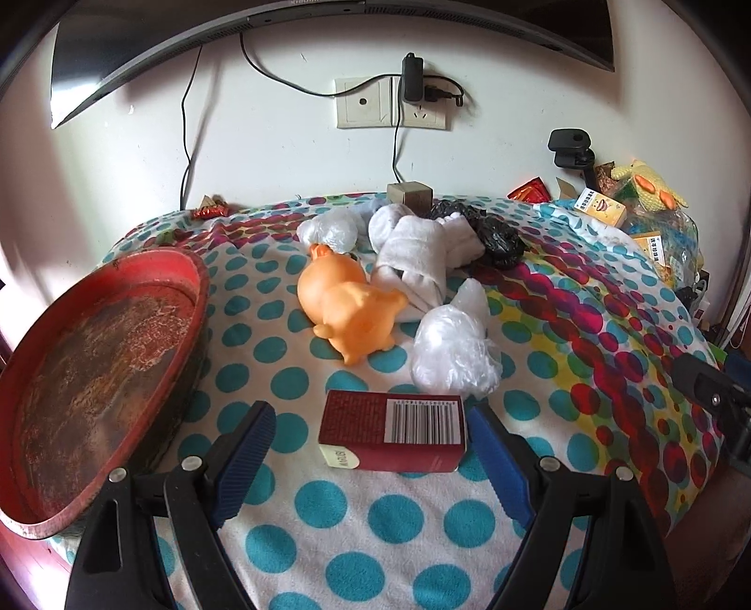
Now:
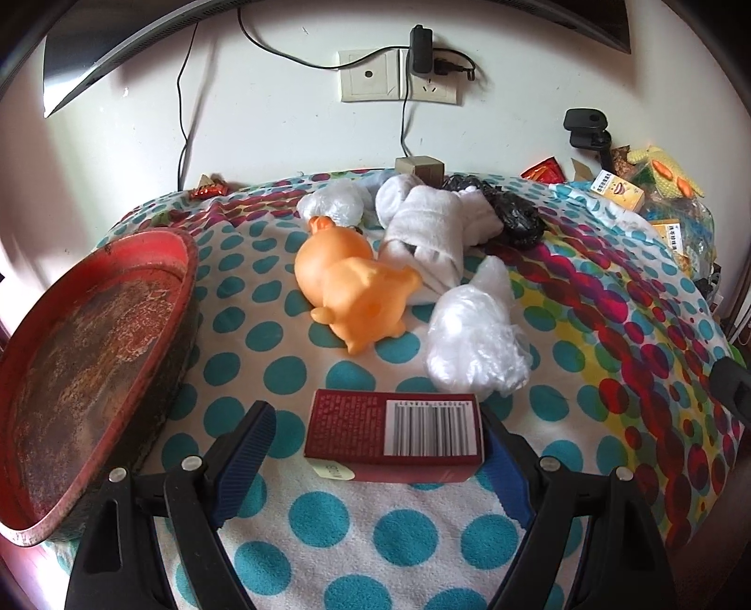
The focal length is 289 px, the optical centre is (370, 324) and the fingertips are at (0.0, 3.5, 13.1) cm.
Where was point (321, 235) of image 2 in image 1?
[320, 261]
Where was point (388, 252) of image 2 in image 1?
[379, 276]
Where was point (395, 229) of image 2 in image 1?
[385, 255]
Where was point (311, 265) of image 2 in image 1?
[312, 288]
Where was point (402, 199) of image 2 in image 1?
[391, 227]
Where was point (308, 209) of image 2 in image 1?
[307, 235]
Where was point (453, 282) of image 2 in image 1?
[436, 302]
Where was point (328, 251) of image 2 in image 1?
[327, 275]
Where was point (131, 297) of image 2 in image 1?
[140, 311]
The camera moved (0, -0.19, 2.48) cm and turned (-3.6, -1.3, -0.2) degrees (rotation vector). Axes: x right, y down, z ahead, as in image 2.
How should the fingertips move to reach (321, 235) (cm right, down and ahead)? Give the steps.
In image 1: (320, 261)
Lens distortion: small
Corrected for the turn = (320, 261) rotated by (3.6, 1.3, 0.2) degrees = (326, 242)
Shift in y = 242 - 235 = 7 px, too small to triangulate
Depth ≈ 15.5 cm
Right of the camera ≈ -2.7 cm
Down from the camera ≈ -5.0 cm
From the fingertips = (right, down, depth) - fingertips = (-2.7, -5.0, 15.5) - (0.0, 3.5, 13.1) = (-2.7, -8.5, 2.4) cm
Would the fingertips close on that exact spot? no
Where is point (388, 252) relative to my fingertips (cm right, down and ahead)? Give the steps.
In image 1: (379, 276)
Lens distortion: small
Corrected for the turn = (379, 276) rotated by (3.6, 1.3, 0.2) degrees = (386, 257)
Shift in y = 257 - 252 = 5 px, too small to triangulate
Depth ≈ 16.3 cm
Right of the camera ≈ 1.1 cm
Down from the camera ≈ -4.2 cm
From the fingertips = (right, down, depth) - fingertips = (1.1, -4.2, 16.3) - (0.0, 3.5, 13.1) = (1.1, -7.7, 3.2) cm
Would the fingertips close on that exact spot? no
